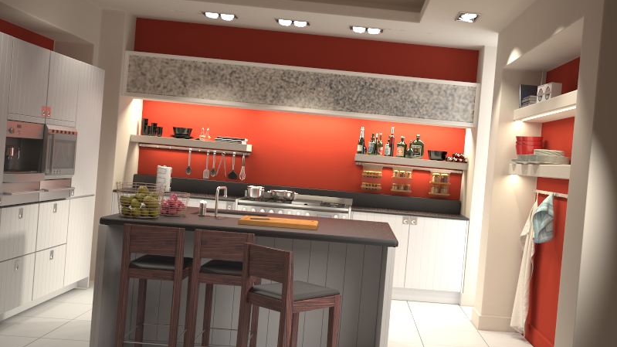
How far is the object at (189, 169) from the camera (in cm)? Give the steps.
Edges: (207, 149), (207, 179)
Real size ~ 36.5 cm
Size in the image = 179 - 149 = 30 px
Focal length ~ 680 px
Distance = focal length * real size / size in the image = 680 * 36.5 / 30 = 827.3 cm
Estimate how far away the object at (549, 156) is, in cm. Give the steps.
Edges: (533, 154), (568, 156)
Real size ~ 28.9 cm
Size in the image = sqrt((568 - 533)**2 + (156 - 154)**2) = 35 px
Distance = focal length * real size / size in the image = 680 * 28.9 / 35 = 561.5 cm
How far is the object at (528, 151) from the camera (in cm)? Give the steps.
Edges: (516, 146), (542, 148)
Real size ~ 24.8 cm
Size in the image = sqrt((542 - 516)**2 + (148 - 146)**2) = 26 px
Distance = focal length * real size / size in the image = 680 * 24.8 / 26 = 648.6 cm
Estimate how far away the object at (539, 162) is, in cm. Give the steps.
Edges: (529, 161), (569, 161)
Real size ~ 33.3 cm
Size in the image = 569 - 529 = 40 px
Distance = focal length * real size / size in the image = 680 * 33.3 / 40 = 566.1 cm
